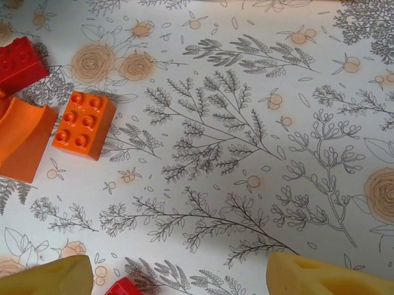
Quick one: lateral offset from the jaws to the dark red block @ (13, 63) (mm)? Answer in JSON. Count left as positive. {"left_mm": 137}
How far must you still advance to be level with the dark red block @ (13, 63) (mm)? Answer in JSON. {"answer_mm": 170}
